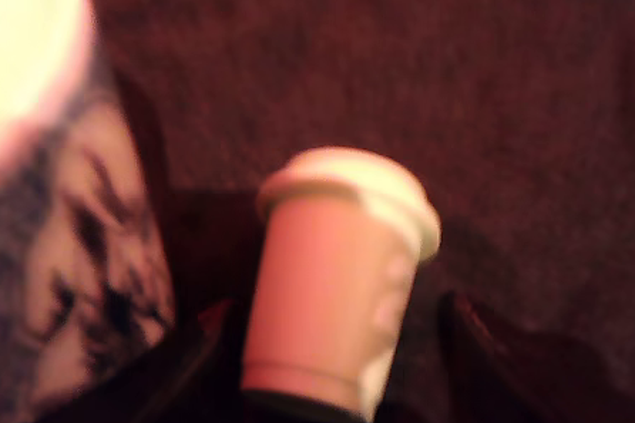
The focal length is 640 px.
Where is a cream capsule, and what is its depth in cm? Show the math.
Position in the image: (340, 279)
Edge pixels: (261, 255), (406, 303)
Apparent span = √((406 - 261)² + (303 - 255)²) = 153 px
Real span ≈ 2.8 cm
Distance from the camera = focal length · real span / apparent span = 640 · 2.8 / 153 = 11.7 cm
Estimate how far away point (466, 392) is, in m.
0.12
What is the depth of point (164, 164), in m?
0.16
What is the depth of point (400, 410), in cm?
11.9
